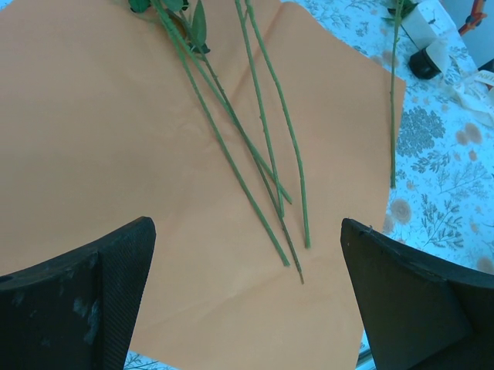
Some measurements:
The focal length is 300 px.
What's the sideways correction so the jaws line up with the paper at pixel [109, 144]?
left: 15.9 cm
Side offset from my fingertips to the green stem at pixel [170, 27]?
left: 10.6 cm
Ignoring left-right and up-down, how far ahead of the fingers along the gripper's axis is the green stem at pixel [170, 27]?
34.9 cm
How far must the jaws travel forward to reach the level of the paper at pixel [109, 144]?
17.7 cm
